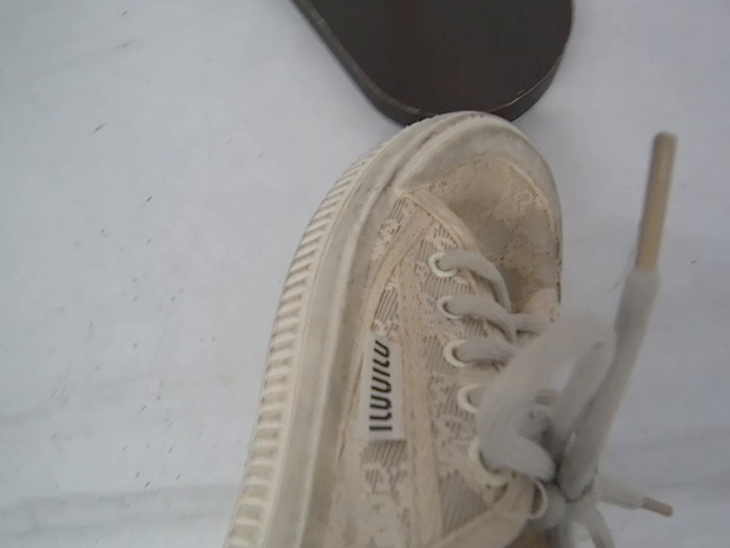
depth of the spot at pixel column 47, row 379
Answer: Depth: 9.8 in.
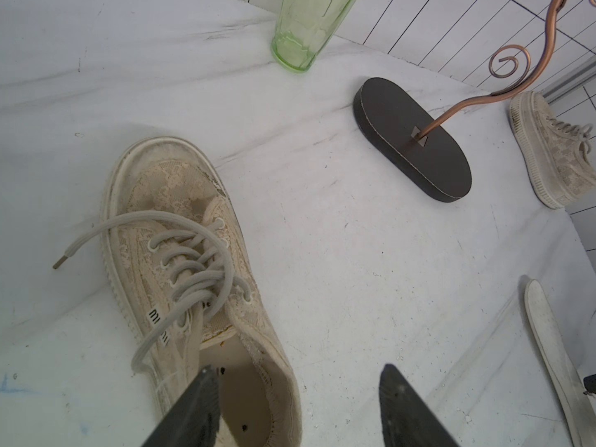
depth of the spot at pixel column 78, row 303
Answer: Depth: 7.6 in.
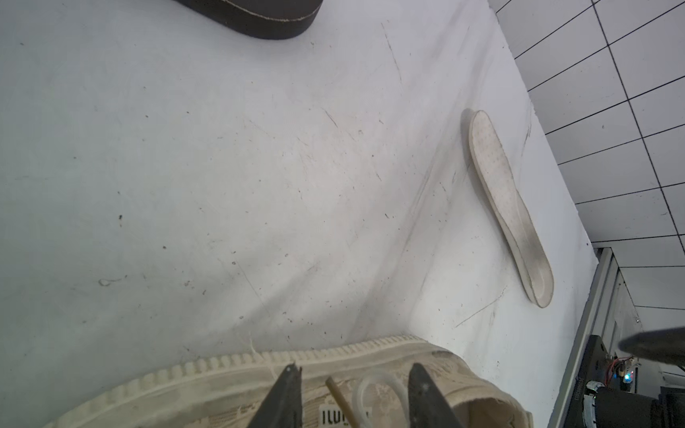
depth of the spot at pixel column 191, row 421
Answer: Depth: 4.1 in.
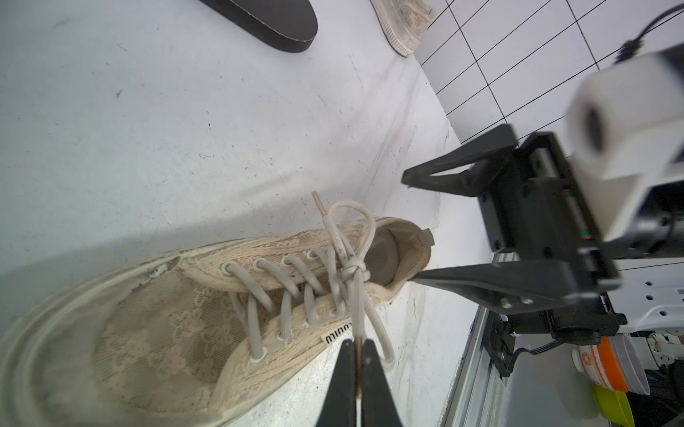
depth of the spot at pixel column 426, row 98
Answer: Depth: 20.7 in.
